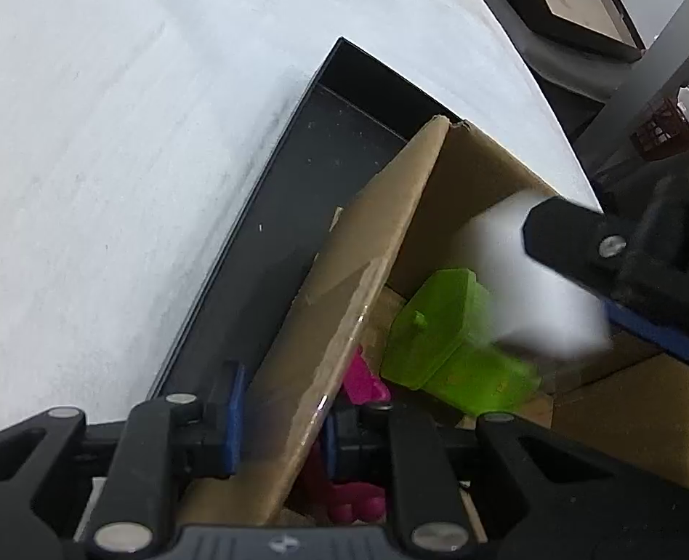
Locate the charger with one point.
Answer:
[528, 289]

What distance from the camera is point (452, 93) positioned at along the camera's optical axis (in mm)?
362

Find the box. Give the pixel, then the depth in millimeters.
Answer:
[630,413], 206 millimeters

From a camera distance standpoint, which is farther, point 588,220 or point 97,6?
point 97,6

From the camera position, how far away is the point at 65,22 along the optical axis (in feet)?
0.709

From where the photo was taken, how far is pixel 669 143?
22.64 inches

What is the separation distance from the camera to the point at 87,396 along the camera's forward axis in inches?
6.72

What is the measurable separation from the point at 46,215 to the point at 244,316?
0.295ft

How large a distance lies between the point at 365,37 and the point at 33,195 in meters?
0.242

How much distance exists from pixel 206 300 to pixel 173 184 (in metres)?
0.053

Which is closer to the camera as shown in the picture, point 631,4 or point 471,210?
point 471,210

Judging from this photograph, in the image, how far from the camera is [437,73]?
1.193ft

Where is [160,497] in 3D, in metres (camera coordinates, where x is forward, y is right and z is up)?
(0.069, -0.025, -0.031)

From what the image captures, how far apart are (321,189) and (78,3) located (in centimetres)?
16.0

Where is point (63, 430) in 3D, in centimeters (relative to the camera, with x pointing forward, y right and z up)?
(8.4, -4.9, -2.8)

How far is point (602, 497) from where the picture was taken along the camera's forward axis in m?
0.068

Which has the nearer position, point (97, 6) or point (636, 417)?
point (636, 417)

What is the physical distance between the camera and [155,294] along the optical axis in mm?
198

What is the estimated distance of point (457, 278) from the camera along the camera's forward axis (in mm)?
206
